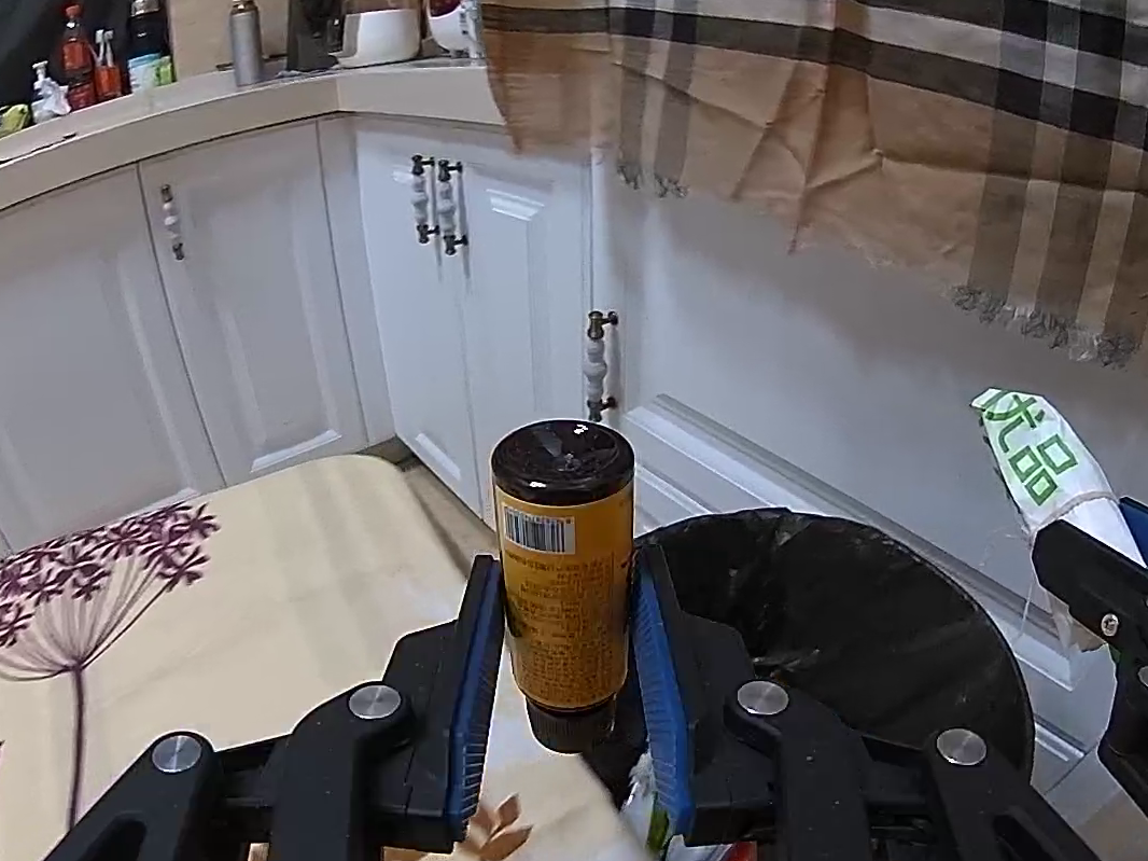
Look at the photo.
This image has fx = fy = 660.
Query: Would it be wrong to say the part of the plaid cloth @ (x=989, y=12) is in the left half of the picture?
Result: Yes.
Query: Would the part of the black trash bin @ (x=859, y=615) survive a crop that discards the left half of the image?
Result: Yes.
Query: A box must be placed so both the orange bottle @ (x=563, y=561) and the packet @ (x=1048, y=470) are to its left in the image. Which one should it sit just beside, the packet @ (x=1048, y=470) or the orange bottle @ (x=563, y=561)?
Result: The packet.
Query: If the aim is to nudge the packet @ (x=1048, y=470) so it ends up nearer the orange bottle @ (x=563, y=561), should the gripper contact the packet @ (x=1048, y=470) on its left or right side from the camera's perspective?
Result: Right.
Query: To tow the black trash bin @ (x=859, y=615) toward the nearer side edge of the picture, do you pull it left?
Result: No.
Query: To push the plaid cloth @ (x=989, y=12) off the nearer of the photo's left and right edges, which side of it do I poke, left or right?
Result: Left.
